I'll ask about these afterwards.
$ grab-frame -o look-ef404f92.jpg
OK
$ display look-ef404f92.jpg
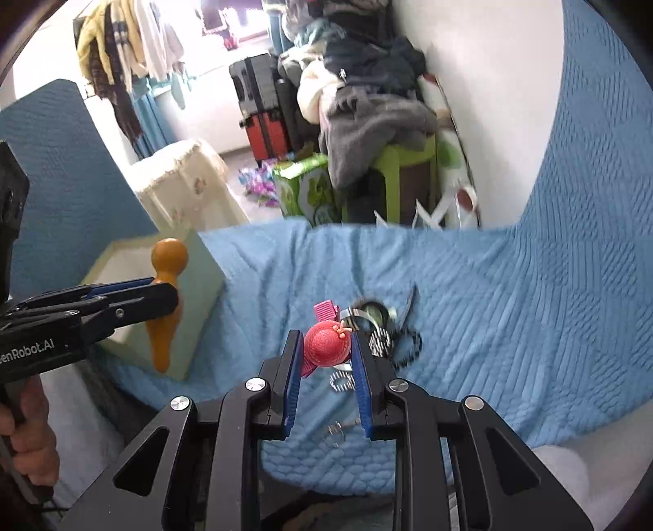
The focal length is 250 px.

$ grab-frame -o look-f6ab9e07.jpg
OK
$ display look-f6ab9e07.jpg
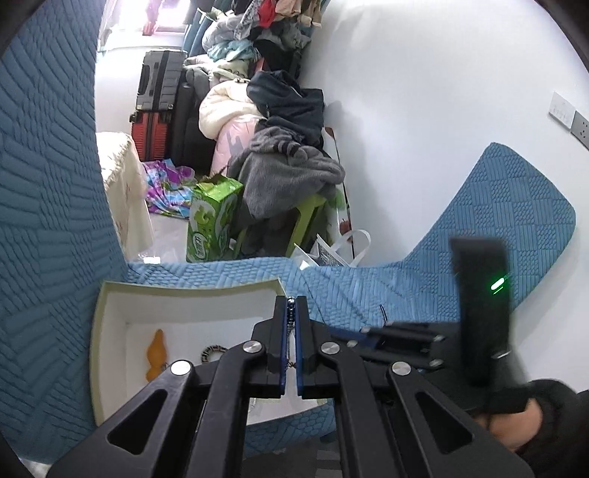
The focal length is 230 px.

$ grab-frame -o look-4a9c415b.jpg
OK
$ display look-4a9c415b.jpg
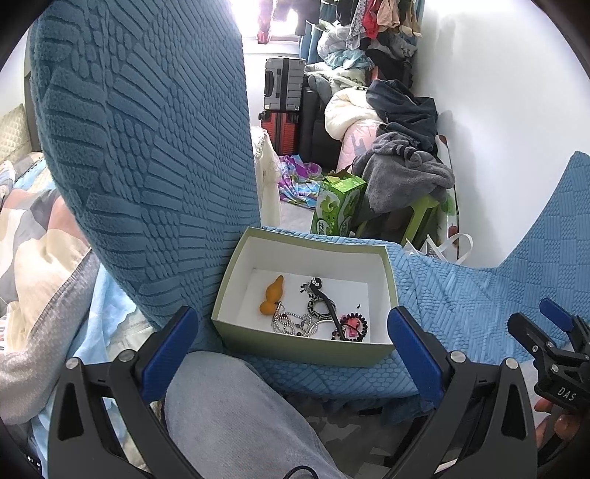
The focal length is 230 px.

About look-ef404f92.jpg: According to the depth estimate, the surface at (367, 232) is 38.7 cm from the camera.
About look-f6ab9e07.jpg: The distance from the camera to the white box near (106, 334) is 18.6 cm.
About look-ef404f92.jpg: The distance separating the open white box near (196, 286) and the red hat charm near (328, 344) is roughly 25.2 cm.
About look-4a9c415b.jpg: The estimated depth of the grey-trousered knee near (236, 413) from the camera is 16.1 cm.
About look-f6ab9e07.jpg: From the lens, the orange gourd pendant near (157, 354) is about 24.6 cm away.
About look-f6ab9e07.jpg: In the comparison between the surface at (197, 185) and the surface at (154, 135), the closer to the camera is the surface at (197, 185).
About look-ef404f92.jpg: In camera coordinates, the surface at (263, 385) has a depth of 7.5 cm.
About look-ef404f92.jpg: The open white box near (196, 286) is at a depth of 29.9 cm.
